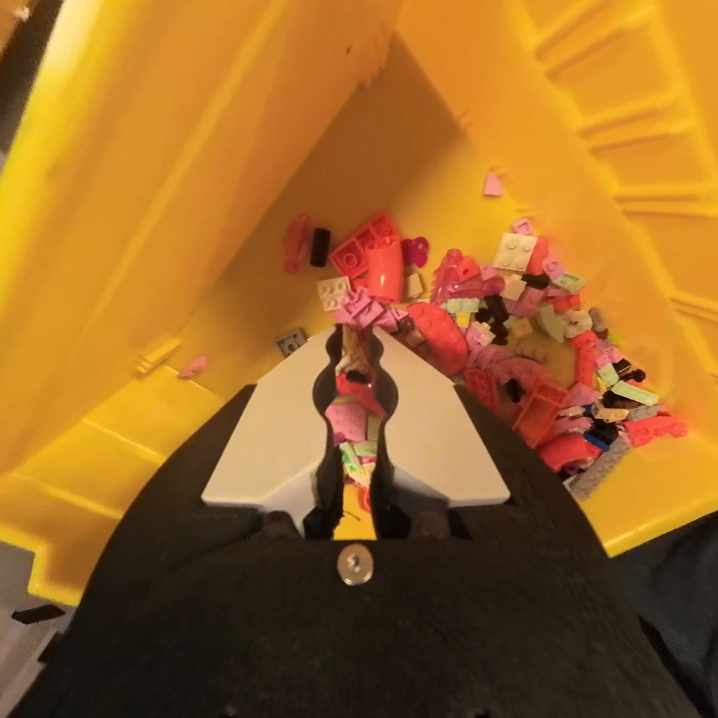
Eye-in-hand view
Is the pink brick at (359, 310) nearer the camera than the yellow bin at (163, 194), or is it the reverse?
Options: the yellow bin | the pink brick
the yellow bin
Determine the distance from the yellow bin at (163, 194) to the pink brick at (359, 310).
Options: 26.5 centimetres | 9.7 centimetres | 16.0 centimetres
9.7 centimetres
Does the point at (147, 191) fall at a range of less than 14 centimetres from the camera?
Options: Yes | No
Yes
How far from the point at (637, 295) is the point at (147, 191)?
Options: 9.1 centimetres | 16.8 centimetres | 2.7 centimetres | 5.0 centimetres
16.8 centimetres
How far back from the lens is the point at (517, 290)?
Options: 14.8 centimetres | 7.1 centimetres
14.8 centimetres
